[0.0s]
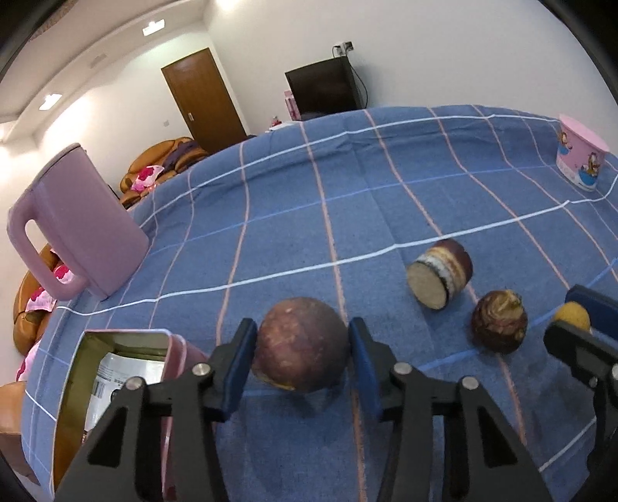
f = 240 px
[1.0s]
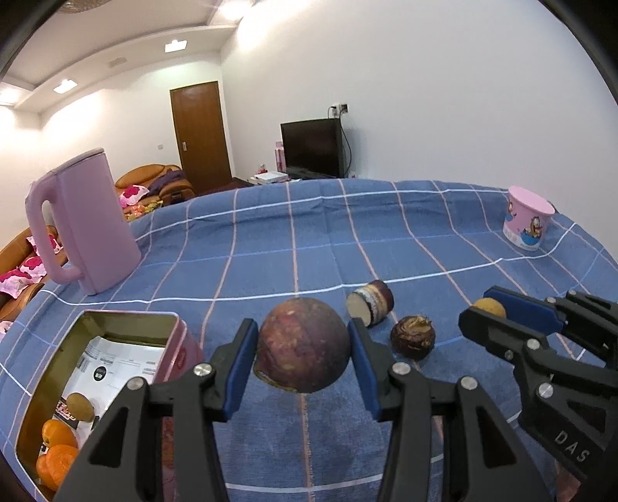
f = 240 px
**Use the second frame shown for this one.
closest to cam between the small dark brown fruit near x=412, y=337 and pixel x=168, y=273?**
Looks like the small dark brown fruit near x=412, y=337.

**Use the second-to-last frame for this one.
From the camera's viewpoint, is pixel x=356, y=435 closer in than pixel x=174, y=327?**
Yes.

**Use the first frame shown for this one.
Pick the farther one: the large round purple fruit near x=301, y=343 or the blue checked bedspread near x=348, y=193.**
Farther: the blue checked bedspread

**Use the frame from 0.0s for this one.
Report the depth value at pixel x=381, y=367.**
Its depth is about 3.0 inches.

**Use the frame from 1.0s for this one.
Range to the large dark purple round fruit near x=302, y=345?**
About 3.8 inches from the camera.

